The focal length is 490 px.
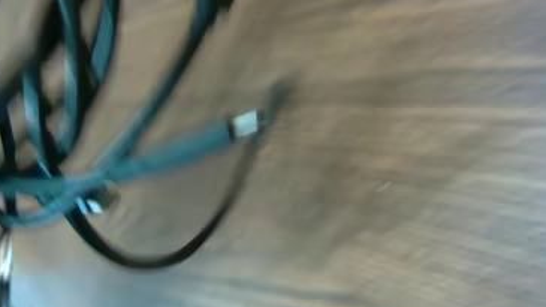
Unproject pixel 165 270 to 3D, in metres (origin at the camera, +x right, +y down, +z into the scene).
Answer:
(-0.079, 0.086, 0.348)

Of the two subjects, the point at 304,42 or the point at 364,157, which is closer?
the point at 364,157

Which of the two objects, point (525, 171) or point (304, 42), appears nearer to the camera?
point (525, 171)

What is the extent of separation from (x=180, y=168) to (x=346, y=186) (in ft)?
0.508

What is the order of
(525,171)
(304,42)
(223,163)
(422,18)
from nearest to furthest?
(525,171), (422,18), (304,42), (223,163)

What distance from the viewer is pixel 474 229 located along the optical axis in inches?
6.54

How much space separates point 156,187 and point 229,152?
0.339ft

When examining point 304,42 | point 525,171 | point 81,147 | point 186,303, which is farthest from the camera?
point 81,147

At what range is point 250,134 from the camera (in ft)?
0.889

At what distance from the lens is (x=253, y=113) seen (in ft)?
0.884

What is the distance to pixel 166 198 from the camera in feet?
1.147

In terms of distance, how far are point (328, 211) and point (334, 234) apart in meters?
0.010

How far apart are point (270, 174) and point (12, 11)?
2.615ft

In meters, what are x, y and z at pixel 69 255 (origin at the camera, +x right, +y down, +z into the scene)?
(-0.235, 0.117, 0.543)

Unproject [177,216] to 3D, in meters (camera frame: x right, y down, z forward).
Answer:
(-0.067, 0.044, 0.336)

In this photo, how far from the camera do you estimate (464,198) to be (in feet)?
0.557

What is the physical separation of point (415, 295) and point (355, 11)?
0.120 m

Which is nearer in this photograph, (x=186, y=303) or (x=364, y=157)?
(x=364, y=157)

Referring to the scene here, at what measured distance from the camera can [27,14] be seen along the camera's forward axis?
0.759 meters

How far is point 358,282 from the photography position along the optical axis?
0.672ft

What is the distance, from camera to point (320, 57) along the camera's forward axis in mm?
230

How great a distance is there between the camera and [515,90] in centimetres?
15.9
